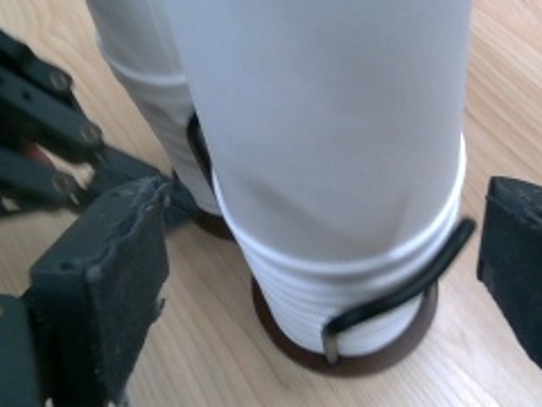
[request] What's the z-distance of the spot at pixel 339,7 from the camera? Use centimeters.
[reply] 8.9 centimeters
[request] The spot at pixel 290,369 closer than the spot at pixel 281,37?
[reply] no
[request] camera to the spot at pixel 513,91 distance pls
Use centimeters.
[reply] 34.3 centimeters
